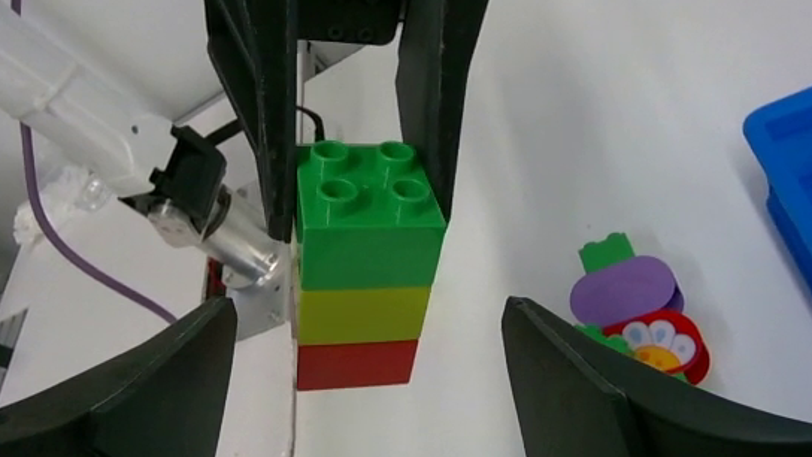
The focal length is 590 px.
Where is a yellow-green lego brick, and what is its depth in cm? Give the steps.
Pixel: (366, 314)
Opposite edges: (299, 316), (424, 315)
Size in the image = sqrt((424 - 299)**2 + (316 - 315)**2) = 125 px
Physical size ~ 3.1 cm
Distance from the camera = focal length * physical size / size in the image = 590 * 3.1 / 125 = 14.6 cm
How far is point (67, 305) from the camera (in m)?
0.800
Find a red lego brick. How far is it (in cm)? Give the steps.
Pixel: (354, 363)
Opposite edges: (298, 368), (413, 362)
Size in the image = sqrt((413 - 298)**2 + (368 - 362)**2) = 115 px
Physical size ~ 3.0 cm
Distance from the camera = focal length * physical size / size in the image = 590 * 3.0 / 115 = 15.4 cm
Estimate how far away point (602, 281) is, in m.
0.368
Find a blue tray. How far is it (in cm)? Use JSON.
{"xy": [794, 135], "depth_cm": 31.2}
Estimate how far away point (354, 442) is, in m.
0.446
